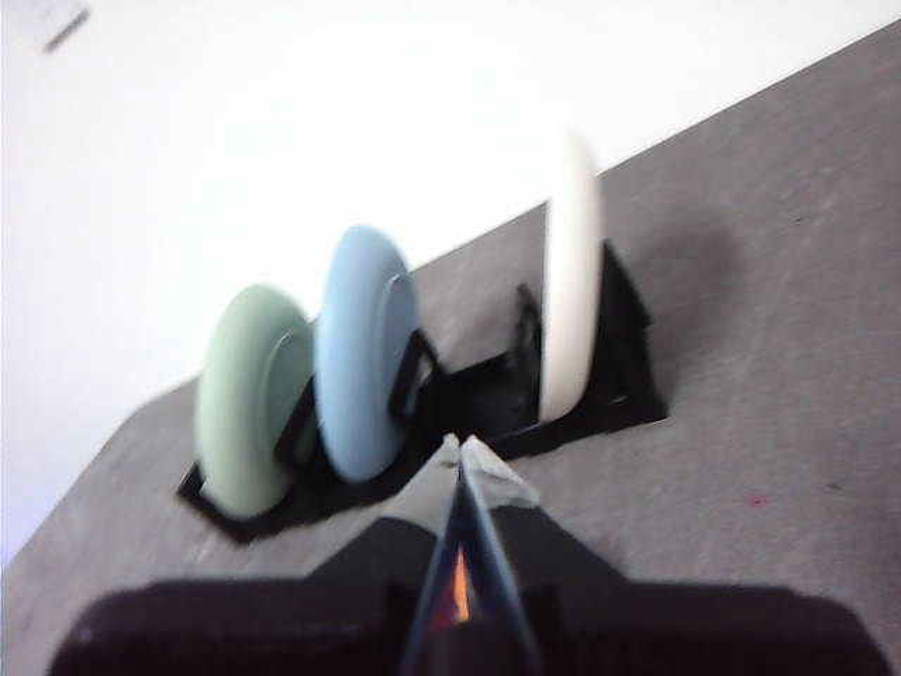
Am I, at my fingertips, closer than 7 in to the blue plate seen at x=368, y=323?
[A] Yes
[B] No
B
